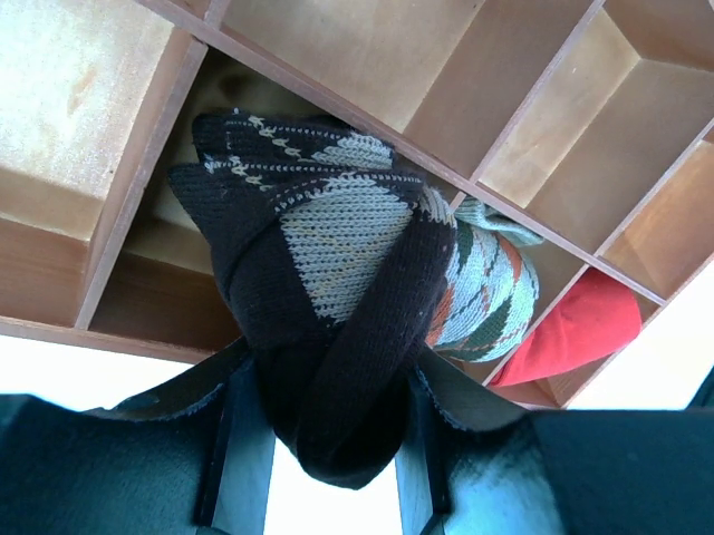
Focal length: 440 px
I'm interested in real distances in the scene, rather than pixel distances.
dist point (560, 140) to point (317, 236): 155 millimetres
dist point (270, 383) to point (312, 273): 28 millimetres
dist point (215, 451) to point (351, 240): 53 millimetres
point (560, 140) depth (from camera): 202 millimetres
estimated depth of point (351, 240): 102 millimetres
